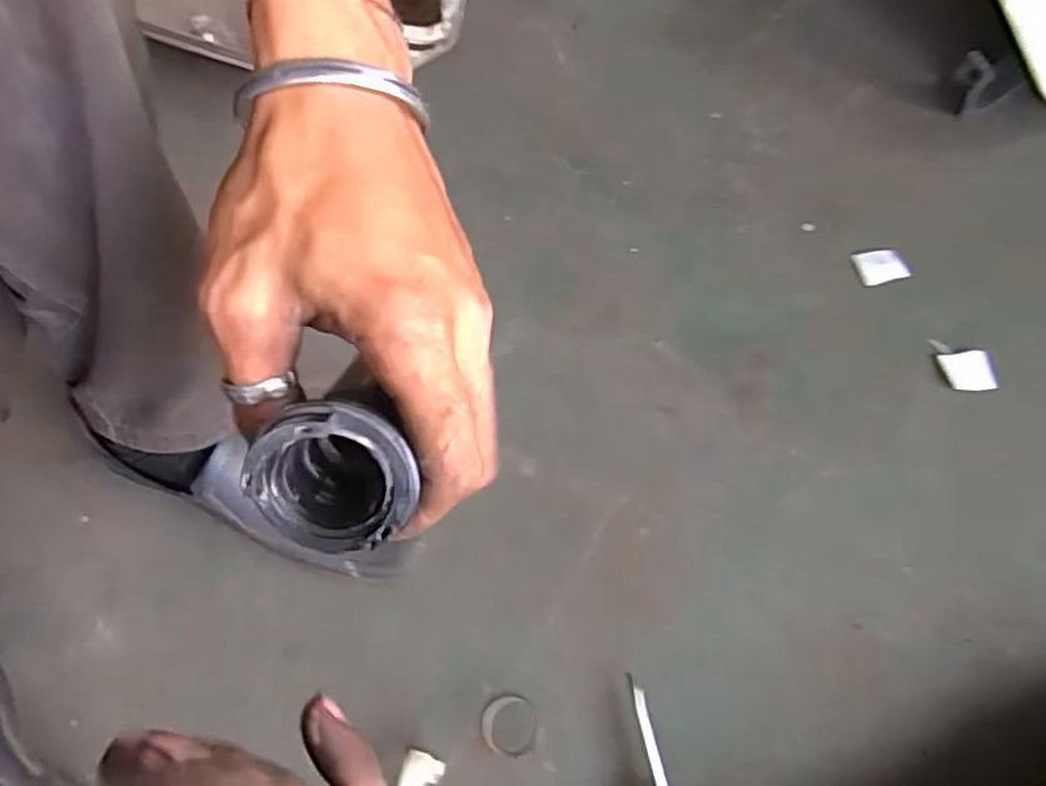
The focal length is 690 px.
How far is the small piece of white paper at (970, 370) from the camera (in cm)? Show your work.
Edges: (935, 355), (998, 388)
Actual size: about 5.3 cm
Apparent size = sqrt((998 - 935)^2 + (388 - 355)^2) = 71 px
Depth = focal length * actual size / apparent size = 690 * 5.3 / 71 = 51.5 cm
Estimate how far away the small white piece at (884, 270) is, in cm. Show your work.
Edges: (857, 274), (904, 261)
Actual size: about 3.9 cm
Apparent size = sqrt((904 - 857)^2 + (274 - 261)^2) = 49 px
Depth = focal length * actual size / apparent size = 690 * 3.9 / 49 = 54.9 cm
